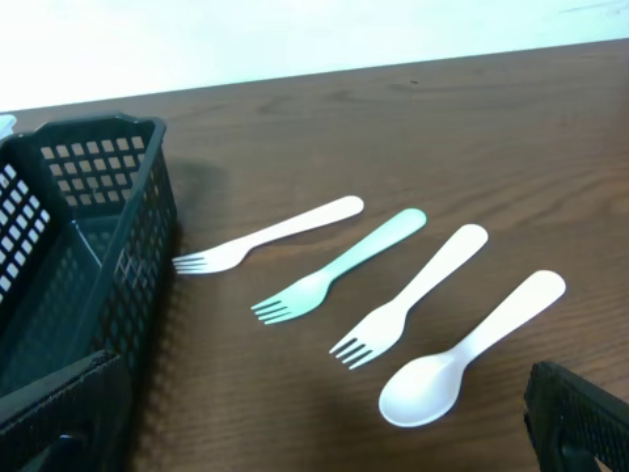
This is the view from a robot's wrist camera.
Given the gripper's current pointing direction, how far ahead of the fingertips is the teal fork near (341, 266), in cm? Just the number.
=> 20.4
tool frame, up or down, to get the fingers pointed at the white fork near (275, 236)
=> down
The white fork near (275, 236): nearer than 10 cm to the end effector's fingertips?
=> no
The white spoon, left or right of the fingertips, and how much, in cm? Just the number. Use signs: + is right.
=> 8.4
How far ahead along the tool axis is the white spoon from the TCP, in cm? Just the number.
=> 13.0
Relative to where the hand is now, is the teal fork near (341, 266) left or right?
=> right
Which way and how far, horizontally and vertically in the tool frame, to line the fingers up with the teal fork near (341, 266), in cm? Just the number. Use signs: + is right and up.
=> [1.2, -8.1]
